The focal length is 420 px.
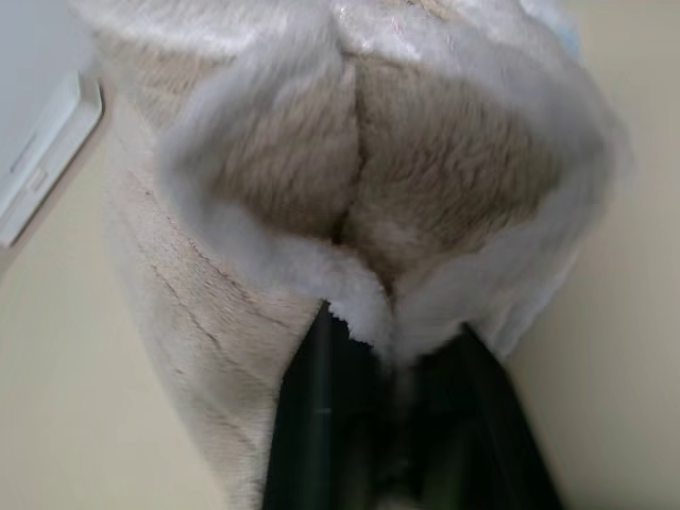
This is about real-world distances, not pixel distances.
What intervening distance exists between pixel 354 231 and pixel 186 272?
0.042m

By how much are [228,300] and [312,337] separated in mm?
31

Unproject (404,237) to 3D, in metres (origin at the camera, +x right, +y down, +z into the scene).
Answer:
(0.013, -0.003, 0.076)

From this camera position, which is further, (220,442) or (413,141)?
(220,442)

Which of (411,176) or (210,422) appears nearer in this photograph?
(411,176)

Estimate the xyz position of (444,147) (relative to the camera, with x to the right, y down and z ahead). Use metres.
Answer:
(0.018, -0.018, 0.069)

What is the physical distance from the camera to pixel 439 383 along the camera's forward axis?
6.3 centimetres

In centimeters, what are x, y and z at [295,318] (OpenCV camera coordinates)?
(-0.7, 1.2, 7.9)

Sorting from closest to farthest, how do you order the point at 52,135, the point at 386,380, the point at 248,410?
1. the point at 386,380
2. the point at 248,410
3. the point at 52,135

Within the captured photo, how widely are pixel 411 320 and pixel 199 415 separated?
0.064m

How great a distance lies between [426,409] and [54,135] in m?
0.457

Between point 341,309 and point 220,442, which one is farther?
point 220,442

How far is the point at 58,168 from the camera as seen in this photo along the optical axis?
0.412 m

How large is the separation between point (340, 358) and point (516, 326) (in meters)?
0.036

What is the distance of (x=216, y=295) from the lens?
9.2cm

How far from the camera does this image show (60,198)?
400 millimetres

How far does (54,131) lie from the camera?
39.6 cm

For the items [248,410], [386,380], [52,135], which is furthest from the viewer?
[52,135]

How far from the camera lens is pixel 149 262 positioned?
0.328 feet

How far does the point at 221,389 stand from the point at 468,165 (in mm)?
71

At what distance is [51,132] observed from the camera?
396 mm

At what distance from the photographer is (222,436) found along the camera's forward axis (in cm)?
9.9

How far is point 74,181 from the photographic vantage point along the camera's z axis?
1.280 feet
